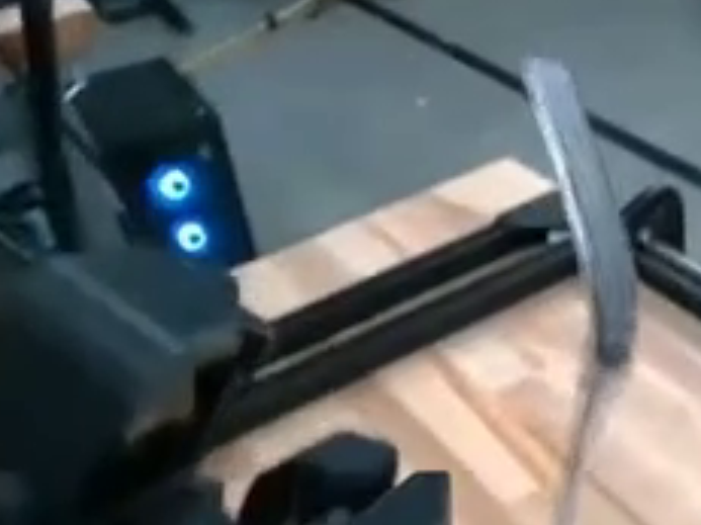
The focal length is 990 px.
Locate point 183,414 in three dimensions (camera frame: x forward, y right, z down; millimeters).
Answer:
(209, -33, 31)

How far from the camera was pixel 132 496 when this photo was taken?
0.21m

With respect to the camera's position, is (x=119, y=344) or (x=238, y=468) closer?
(x=119, y=344)

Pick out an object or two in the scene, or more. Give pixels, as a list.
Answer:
- fork [611, 320]

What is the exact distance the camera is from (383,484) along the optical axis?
0.27 meters

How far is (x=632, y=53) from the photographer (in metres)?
3.23

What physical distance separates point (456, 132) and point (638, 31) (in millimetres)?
863

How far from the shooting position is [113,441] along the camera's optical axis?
0.20m

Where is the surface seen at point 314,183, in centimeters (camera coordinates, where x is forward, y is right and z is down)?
(288.2, -9.1, -21.7)

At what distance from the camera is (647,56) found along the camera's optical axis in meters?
3.18

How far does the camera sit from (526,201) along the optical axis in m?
0.76

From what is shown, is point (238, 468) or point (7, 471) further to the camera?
point (238, 468)

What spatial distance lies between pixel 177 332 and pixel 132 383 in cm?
1.4

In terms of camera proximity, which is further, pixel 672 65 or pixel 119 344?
pixel 672 65

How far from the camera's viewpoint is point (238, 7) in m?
4.34

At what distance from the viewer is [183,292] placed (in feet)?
0.71

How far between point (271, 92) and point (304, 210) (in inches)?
35.49
